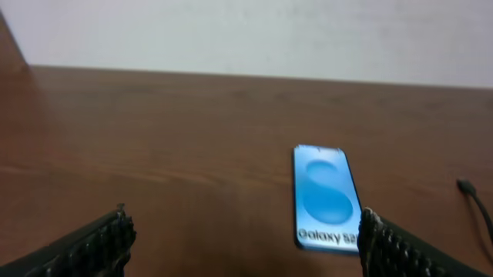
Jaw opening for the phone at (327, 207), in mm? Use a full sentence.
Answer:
Measured across, the phone at (327, 207) comes to 75 millimeters.
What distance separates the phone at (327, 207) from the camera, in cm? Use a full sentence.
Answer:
The phone at (327, 207) sits 27.7 centimeters from the camera.
